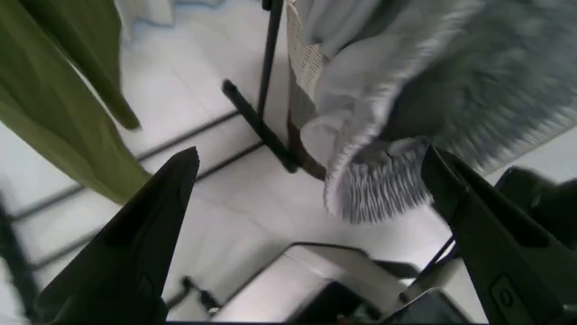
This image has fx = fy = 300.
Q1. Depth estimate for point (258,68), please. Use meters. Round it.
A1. about 1.11 meters

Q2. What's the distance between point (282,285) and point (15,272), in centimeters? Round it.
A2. about 60 centimeters

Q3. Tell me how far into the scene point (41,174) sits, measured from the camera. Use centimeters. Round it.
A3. about 79 centimeters

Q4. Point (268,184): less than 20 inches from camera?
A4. no

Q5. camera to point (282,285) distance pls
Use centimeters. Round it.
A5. about 55 centimeters

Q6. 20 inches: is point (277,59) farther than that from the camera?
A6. yes

